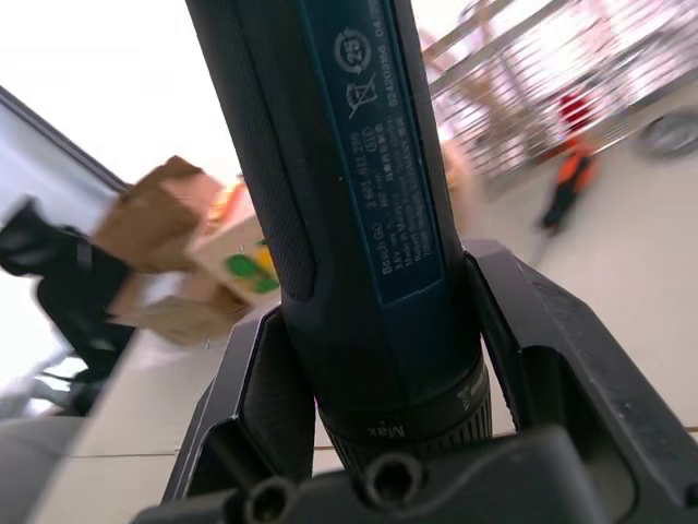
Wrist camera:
I want to know how far point (542, 159) is from the camera. (Unit: millimetres) Digits only.
Answer:
398
Is it point (665, 60) or point (314, 213) that's closer to the camera?
Answer:
point (314, 213)
Tell me the distance between the camera and the long black cylinder near (349, 186). (Unit: millimetres) Digits only.
Answer:
60
Is point (681, 47) in front of point (423, 391), as seen from the camera? Yes or no?
Answer:
No
How far back from the lens is point (283, 359)? (Unit: millimetres) Digits only.
Answer:
77
Point (494, 268) — depth? (Unit: millimetres) Digits only.
Answer:
72
how far the long black cylinder near (349, 186) from point (681, 47)
(Unit: millimetres) Digits only.
Answer:
396
